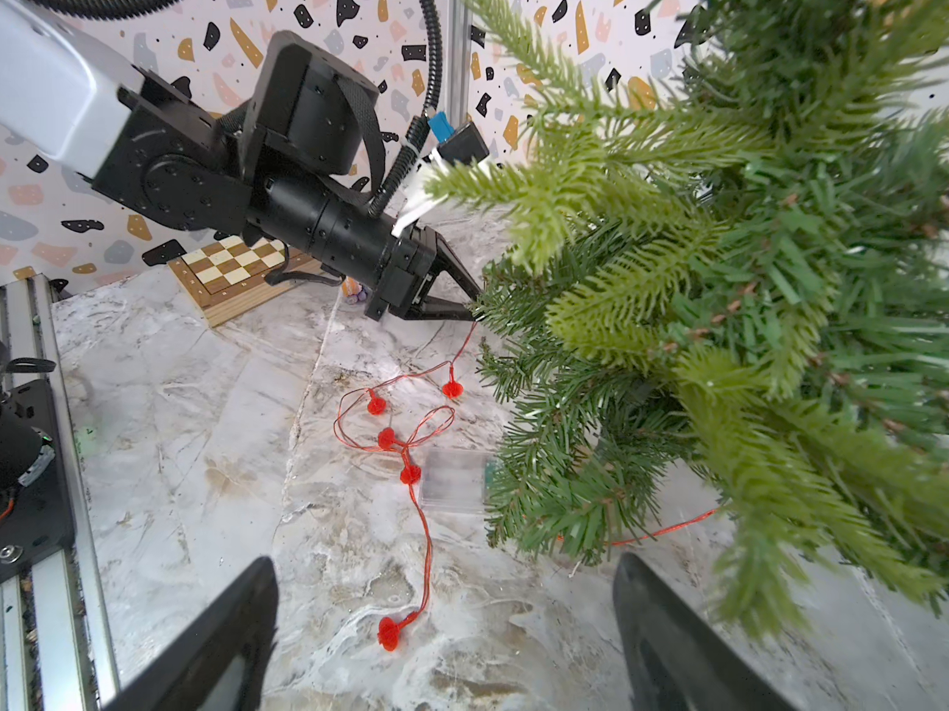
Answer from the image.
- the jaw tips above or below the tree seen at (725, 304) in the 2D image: below
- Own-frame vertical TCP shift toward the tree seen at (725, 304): up
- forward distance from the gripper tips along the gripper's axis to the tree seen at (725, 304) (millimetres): 55
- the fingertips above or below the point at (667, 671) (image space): above
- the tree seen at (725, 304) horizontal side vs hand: right
